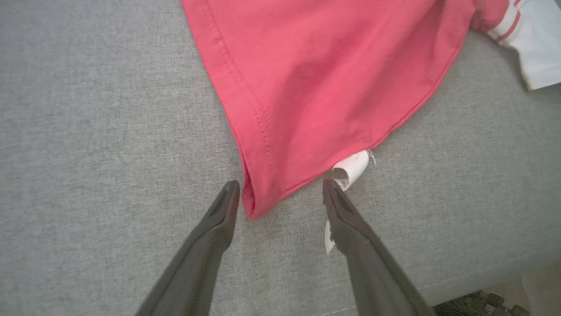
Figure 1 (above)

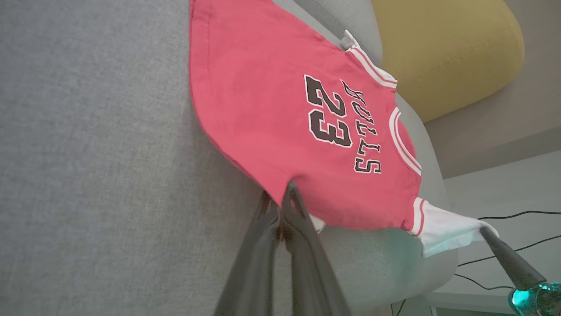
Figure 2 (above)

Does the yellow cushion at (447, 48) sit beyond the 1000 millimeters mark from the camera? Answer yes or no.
no

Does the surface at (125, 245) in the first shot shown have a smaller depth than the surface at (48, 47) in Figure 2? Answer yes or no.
yes

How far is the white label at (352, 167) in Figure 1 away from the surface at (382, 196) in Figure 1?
about 31 millimeters

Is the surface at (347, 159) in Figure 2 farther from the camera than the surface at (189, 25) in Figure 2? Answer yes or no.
yes

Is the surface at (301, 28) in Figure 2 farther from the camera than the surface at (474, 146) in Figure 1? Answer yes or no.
yes

